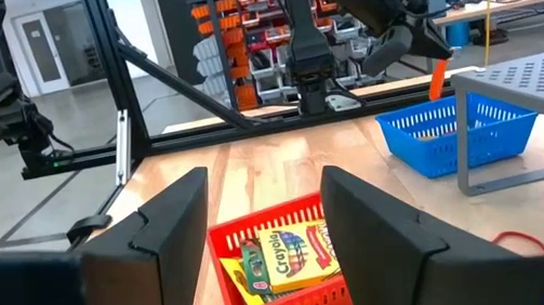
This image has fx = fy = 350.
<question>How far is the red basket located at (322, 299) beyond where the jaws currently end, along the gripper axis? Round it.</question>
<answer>~0.09 m.</answer>
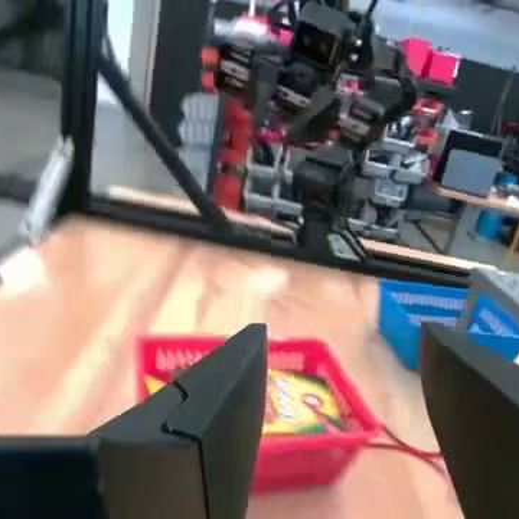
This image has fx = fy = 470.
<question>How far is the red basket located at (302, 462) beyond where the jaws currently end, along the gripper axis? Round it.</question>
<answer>~0.14 m.</answer>
